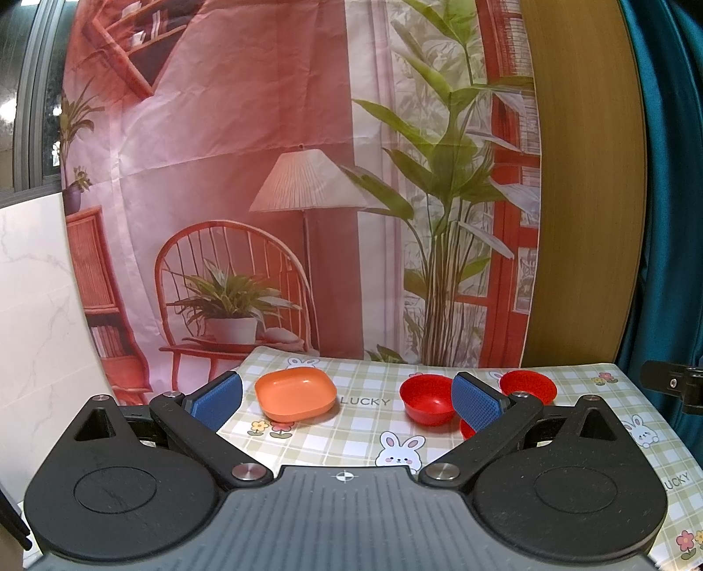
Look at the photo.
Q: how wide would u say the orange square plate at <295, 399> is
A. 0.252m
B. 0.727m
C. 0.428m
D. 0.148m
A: D
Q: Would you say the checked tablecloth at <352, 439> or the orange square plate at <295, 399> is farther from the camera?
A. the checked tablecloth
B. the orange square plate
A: B
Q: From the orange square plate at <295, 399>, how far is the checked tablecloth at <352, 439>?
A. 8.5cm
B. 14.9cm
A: B
